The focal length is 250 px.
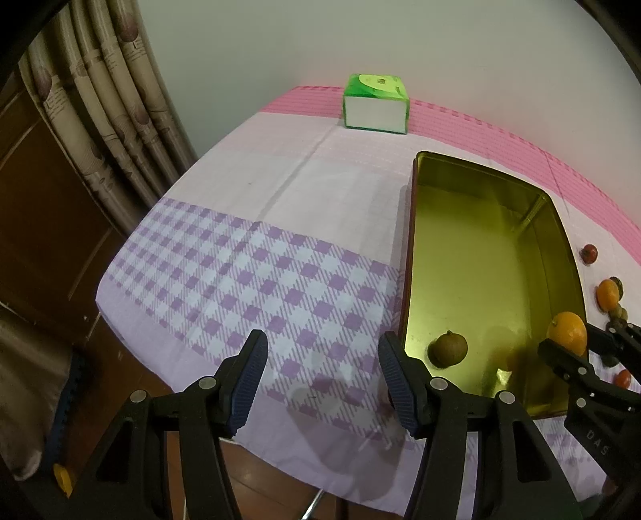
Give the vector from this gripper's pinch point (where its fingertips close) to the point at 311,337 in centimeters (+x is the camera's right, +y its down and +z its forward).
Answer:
(-0.7, 1.6, 4.8)

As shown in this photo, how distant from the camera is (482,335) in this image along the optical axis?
16.6cm

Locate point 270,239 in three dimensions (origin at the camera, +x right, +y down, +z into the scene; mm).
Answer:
(-48, -28, 228)

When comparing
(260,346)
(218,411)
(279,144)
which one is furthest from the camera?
(279,144)

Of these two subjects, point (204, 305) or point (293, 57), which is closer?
point (204, 305)

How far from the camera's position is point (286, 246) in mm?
222

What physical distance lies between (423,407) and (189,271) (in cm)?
22.5

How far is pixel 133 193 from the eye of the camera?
664 mm

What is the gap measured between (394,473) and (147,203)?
97.4 cm

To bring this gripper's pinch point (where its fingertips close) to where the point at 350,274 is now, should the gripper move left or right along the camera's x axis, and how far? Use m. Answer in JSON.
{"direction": "right", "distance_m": 0.024}

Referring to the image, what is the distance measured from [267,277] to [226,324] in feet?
0.17

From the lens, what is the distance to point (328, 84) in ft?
1.44

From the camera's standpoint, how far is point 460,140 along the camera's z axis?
0.31 m

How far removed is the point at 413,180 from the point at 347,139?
0.16 metres

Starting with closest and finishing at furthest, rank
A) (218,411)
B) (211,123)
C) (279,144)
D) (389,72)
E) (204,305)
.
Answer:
(218,411)
(204,305)
(279,144)
(389,72)
(211,123)

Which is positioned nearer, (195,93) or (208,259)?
(208,259)

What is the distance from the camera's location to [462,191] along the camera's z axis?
0.24 metres

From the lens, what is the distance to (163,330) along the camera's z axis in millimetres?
187

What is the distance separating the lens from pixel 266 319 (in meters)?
0.19

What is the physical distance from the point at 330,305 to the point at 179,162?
36.49 inches

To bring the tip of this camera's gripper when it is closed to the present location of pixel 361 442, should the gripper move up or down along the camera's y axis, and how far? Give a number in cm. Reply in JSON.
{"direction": "down", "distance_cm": 8.4}

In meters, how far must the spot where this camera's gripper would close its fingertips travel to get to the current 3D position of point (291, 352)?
0.06

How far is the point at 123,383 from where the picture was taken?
55.5 centimetres

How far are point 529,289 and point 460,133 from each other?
0.951 ft

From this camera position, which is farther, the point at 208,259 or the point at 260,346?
the point at 208,259

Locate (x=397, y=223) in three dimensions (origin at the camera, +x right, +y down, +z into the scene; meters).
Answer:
(0.074, -0.044, 0.228)

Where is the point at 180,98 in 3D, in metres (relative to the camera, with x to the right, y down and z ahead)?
(-0.480, -0.582, 0.589)
